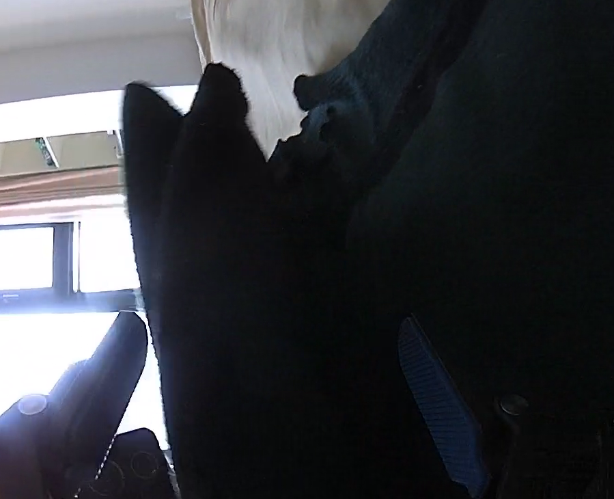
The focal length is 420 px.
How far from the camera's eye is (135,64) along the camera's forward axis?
75.10 inches

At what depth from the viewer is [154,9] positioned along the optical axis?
1828 millimetres

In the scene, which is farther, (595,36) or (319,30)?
(319,30)

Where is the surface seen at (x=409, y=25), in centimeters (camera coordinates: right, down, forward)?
(4.4, -9.1, 15.4)

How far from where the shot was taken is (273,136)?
437 mm

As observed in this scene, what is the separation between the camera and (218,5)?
73.0cm

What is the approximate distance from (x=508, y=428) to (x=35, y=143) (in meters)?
2.839

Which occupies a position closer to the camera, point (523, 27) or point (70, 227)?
point (523, 27)

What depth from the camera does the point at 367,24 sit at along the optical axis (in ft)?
0.685

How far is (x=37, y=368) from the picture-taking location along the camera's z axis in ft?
7.152

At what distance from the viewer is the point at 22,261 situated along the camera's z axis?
2.398 meters

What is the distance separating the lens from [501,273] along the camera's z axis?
12.4cm

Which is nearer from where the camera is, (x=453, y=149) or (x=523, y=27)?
(x=523, y=27)

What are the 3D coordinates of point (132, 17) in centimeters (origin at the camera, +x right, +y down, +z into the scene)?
(-90.1, -120.6, 183.7)

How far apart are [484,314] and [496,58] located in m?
0.081

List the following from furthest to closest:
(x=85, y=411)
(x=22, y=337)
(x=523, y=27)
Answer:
(x=22, y=337), (x=523, y=27), (x=85, y=411)

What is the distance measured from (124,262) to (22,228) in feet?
2.724

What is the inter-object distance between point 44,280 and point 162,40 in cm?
170.5

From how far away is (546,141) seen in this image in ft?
0.331

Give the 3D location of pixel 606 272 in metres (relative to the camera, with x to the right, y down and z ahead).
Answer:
(0.076, 0.008, 0.088)

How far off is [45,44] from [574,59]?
252.5cm

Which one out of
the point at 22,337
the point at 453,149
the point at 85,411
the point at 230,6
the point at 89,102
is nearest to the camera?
the point at 85,411

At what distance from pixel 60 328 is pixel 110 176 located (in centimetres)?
102.7
